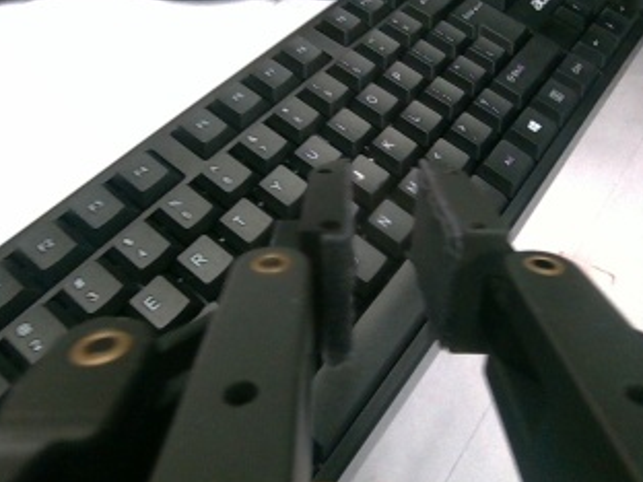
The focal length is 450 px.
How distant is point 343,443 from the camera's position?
12.8cm

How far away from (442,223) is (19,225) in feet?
0.53

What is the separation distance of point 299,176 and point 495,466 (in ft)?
0.39

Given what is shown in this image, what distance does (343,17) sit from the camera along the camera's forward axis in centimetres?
20.5

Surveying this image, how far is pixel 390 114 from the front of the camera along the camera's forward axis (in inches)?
7.14

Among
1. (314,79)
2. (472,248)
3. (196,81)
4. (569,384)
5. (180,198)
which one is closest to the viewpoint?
(569,384)

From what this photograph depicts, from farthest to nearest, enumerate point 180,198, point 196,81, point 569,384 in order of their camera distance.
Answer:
point 196,81
point 180,198
point 569,384

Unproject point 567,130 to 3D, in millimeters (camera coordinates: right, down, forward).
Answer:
(107, -48, 187)

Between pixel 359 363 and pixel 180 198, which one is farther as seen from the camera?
pixel 180 198

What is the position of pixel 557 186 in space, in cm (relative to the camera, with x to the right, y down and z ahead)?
(10.5, -2.4, 19.2)

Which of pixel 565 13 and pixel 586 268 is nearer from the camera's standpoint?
pixel 586 268

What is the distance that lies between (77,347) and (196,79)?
17.8 centimetres

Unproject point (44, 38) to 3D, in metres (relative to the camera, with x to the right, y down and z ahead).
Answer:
(-0.134, -0.098, 0.225)

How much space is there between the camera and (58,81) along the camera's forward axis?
211mm

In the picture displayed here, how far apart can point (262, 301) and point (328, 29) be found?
17.2 centimetres

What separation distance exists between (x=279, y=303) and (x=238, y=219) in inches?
3.50

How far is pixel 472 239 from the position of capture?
79mm

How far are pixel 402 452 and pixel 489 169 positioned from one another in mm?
107

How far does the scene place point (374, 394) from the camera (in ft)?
0.44

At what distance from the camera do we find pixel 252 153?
167 mm

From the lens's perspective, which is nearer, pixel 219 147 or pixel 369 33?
pixel 219 147

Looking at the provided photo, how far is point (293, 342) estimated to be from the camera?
61mm

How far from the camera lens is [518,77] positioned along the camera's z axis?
0.638ft
